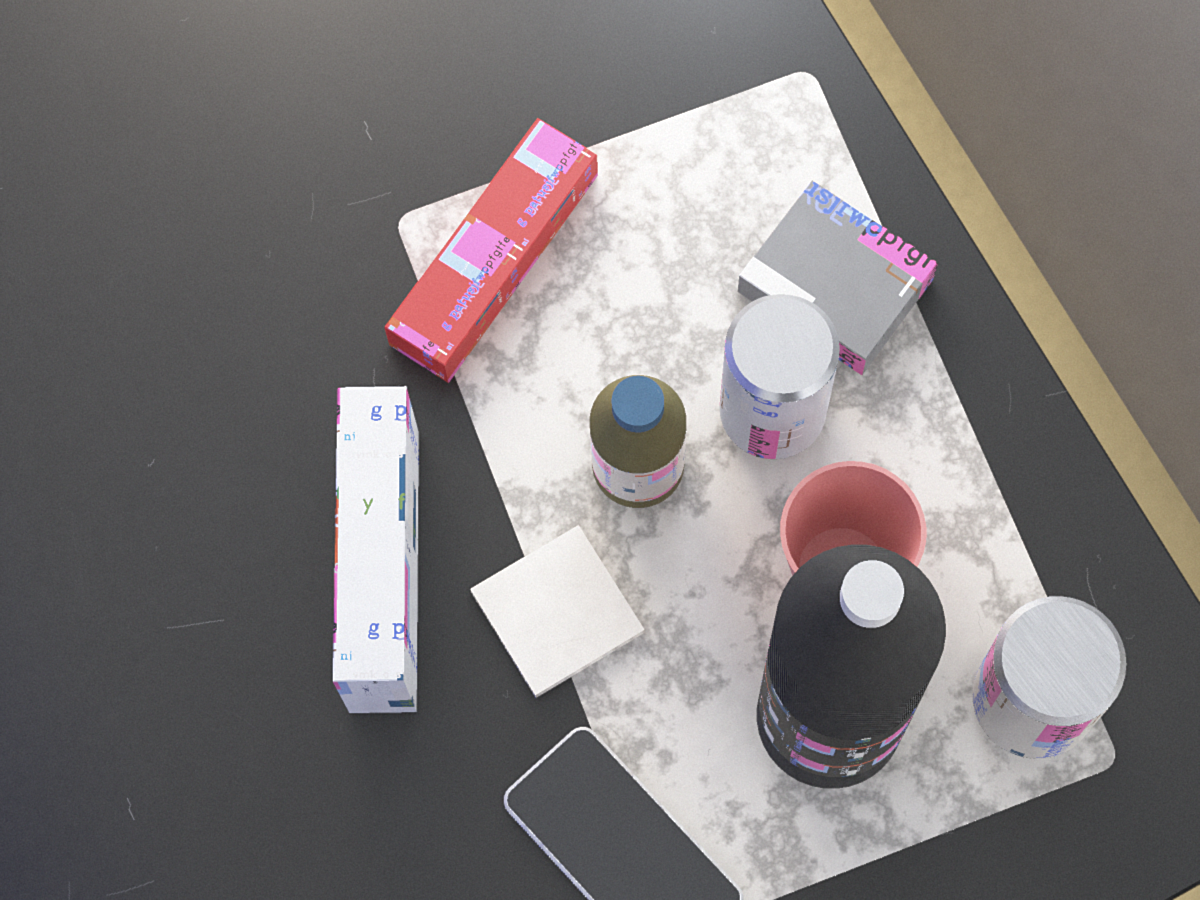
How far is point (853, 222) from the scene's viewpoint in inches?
65.13

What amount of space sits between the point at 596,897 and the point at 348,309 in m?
0.400

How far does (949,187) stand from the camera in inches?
104.02

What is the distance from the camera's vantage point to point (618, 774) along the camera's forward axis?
1579mm

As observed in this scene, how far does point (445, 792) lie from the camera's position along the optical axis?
1586 mm

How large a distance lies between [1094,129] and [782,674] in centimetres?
103.8

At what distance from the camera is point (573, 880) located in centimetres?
156.2

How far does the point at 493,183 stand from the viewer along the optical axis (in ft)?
5.451

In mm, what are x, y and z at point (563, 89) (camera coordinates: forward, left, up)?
(1717, 23, 232)

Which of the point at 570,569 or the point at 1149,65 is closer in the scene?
the point at 570,569

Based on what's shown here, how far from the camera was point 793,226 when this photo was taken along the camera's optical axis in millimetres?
1654

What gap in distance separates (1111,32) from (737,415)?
72.8cm

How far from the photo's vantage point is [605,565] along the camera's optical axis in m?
1.624

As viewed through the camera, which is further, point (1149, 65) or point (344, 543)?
point (1149, 65)

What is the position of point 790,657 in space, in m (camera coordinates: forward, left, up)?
(1.362, -0.097, -0.106)

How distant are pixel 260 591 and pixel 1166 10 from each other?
0.866m
